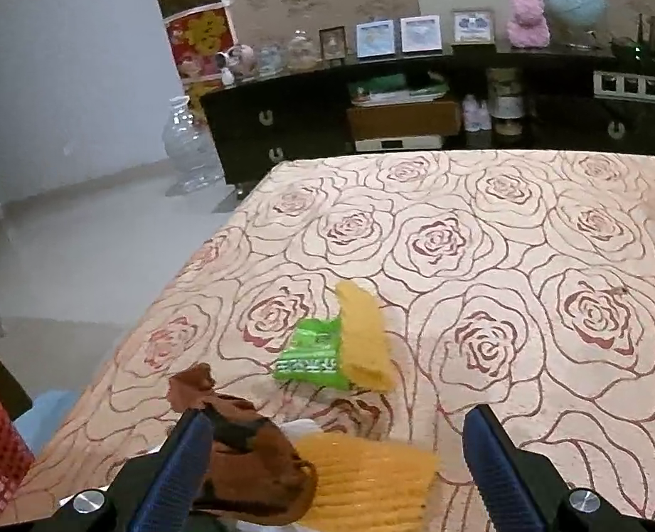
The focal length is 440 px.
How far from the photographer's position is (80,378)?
3.291ft

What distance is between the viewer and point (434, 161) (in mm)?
566

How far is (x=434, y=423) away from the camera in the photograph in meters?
0.238

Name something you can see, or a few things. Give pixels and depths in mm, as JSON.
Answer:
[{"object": "worktop", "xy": [591, 336], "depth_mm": 261}]

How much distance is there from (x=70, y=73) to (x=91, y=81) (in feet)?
0.620

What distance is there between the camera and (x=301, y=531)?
0.195 metres

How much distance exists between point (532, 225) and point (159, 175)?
2.246 m

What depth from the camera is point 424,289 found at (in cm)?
34.5

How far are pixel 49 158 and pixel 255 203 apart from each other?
272.6 cm

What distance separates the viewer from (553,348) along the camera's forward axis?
0.855 feet

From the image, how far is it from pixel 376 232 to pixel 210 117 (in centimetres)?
123.8

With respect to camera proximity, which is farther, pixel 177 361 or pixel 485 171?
pixel 485 171

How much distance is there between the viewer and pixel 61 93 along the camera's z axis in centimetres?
215.3

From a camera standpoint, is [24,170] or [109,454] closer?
[109,454]

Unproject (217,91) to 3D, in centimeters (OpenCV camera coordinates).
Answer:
(-38.0, -60.9, 140.4)

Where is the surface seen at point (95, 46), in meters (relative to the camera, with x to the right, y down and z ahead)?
(-1.242, -1.209, 1.910)

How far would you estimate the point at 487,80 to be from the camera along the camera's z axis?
129.3 cm

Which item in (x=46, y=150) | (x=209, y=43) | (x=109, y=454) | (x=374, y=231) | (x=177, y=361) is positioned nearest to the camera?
(x=109, y=454)
